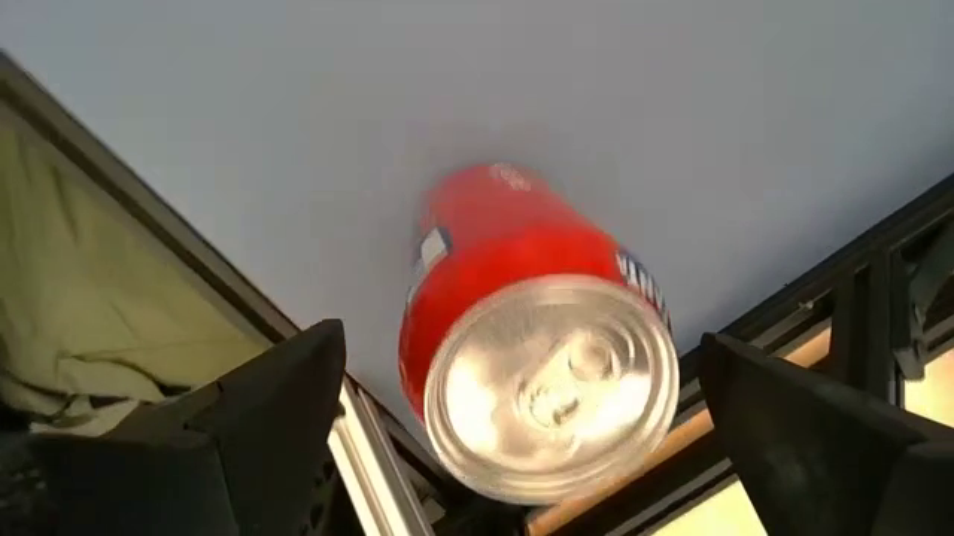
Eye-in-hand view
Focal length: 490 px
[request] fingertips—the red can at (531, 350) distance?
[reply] approximately 9mm
